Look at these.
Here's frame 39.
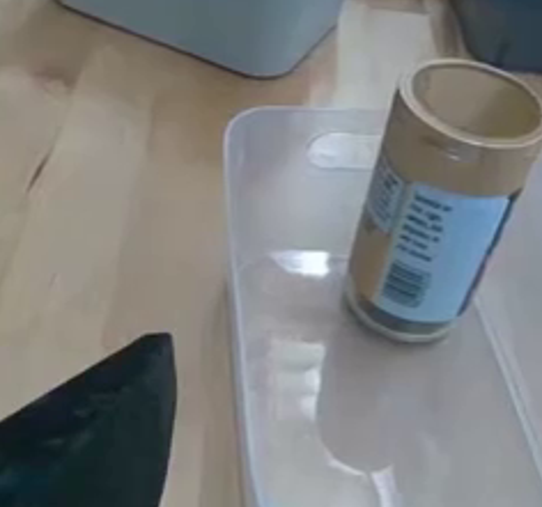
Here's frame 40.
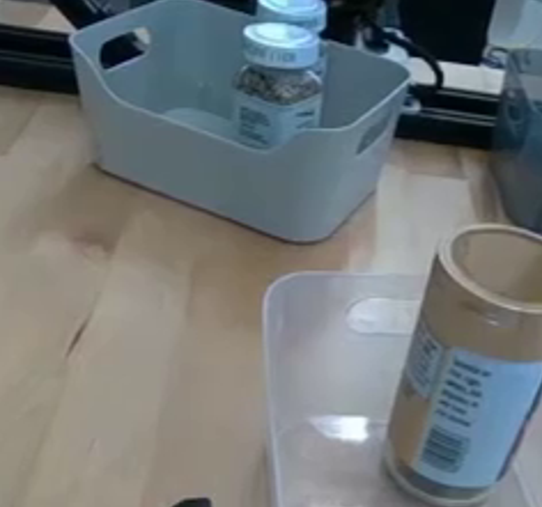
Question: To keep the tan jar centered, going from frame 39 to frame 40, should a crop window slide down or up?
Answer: down

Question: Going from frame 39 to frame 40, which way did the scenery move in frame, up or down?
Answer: down

